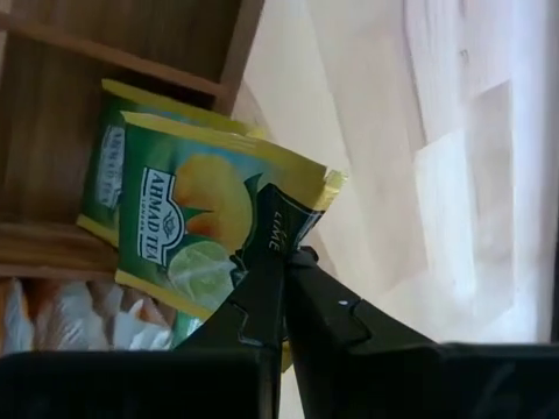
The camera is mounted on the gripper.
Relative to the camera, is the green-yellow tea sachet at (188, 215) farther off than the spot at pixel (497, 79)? No.
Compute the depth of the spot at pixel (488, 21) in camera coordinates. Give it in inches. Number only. 9.2
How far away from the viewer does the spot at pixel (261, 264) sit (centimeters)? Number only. 9.5
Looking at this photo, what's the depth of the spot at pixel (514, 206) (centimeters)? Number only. 31.2
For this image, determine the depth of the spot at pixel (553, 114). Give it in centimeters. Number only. 29.1
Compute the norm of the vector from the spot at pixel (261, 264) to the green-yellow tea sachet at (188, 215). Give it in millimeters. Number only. 34
